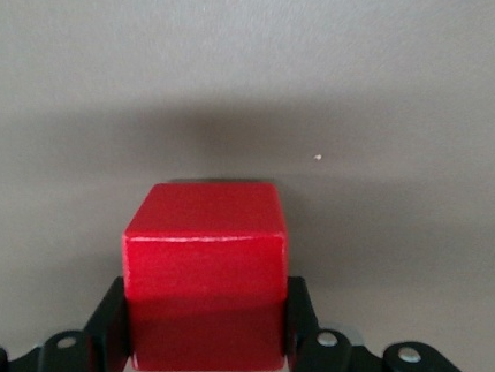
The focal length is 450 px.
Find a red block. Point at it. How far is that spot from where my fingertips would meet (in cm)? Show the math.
Where the fingertips would meet: pixel (208, 300), depth: about 16.4 cm
Red block: pixel (205, 273), depth: about 13.6 cm
Ahead = object depth - fingertip depth = 13.6 - 16.4 = -2.8 cm
Right of the fingertips: about 0.1 cm
Down from the fingertips: about -1.9 cm
Total distance = sqrt(ahead^2 + right^2 + down^2) = sqrt((-2.8)^2 + 0.1^2 + (-1.9)^2) = 3.4 cm
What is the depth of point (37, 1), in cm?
18.2
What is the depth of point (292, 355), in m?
0.125
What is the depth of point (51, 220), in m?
0.198
